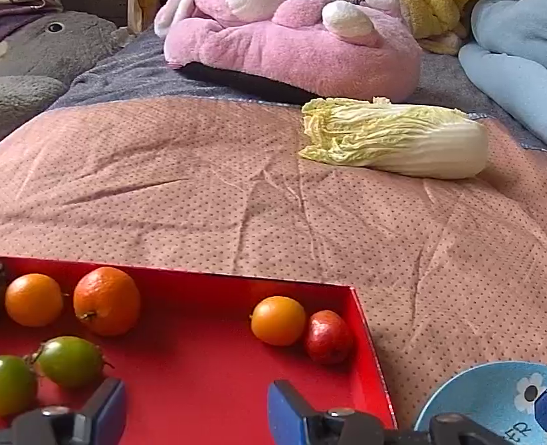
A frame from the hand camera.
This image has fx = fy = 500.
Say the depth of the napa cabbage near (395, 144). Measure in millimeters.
502
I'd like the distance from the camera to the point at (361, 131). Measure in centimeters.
51.0
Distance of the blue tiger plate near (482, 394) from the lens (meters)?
0.278
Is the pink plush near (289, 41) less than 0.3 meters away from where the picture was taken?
no
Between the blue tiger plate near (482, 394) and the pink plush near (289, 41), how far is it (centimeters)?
47.5
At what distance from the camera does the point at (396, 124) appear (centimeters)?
50.5
